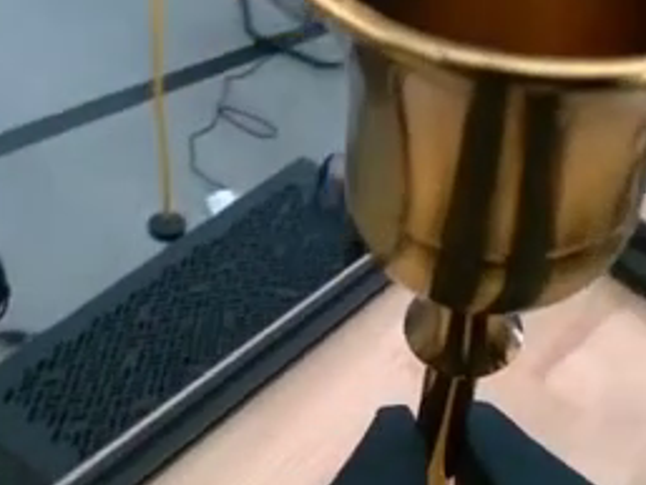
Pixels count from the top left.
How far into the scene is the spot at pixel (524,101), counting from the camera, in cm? Approx. 6.5 centimetres
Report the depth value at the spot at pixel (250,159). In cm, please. Approx. 213.4 centimetres
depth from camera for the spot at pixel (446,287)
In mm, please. Approx. 83 millimetres
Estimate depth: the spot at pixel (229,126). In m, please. Approx. 2.221 metres
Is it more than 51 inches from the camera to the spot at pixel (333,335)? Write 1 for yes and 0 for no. 0
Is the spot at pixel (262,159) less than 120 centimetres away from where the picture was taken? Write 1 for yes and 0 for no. 0
